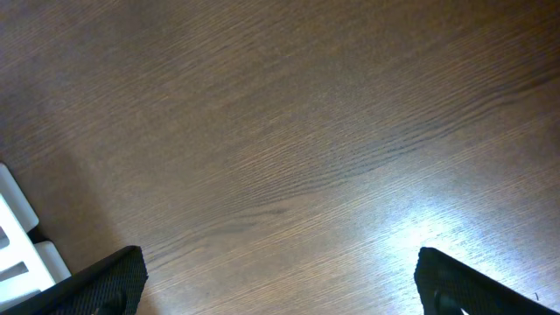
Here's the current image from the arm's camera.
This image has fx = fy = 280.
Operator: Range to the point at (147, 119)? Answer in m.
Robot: 0.309
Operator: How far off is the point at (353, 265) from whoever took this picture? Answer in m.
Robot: 0.324
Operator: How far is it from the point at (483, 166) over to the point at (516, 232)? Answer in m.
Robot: 0.085
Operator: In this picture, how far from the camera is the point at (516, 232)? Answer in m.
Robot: 0.310
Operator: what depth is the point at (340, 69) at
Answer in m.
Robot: 0.293
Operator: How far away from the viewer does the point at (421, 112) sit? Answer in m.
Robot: 0.296
